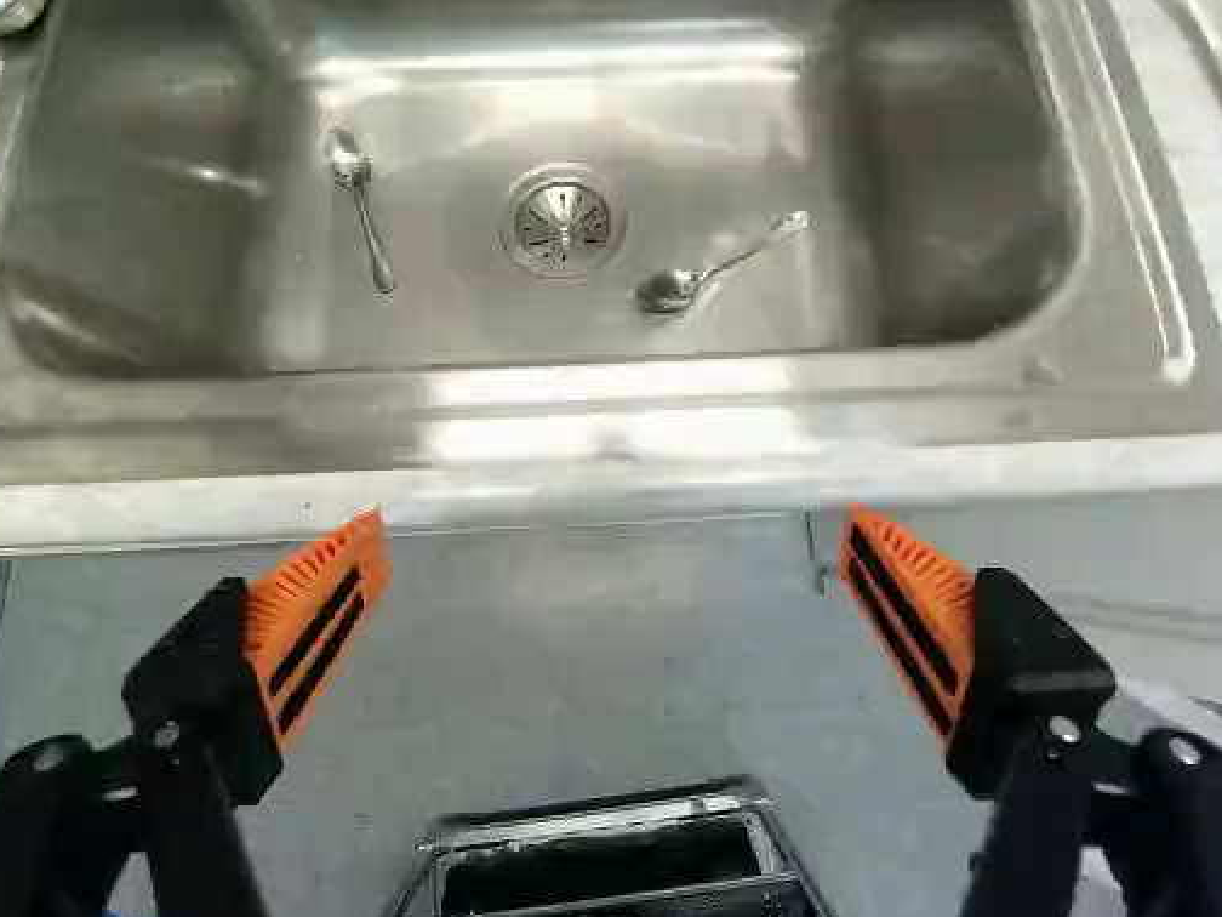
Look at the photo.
Check whether the width of the drain is under 0.2m. True or false?
=> True.
How far is the drain from where the picture was taken? In metres, please.
=> 0.516m.
Depth reading at the faucet? In metres, please.
=> 0.507m.
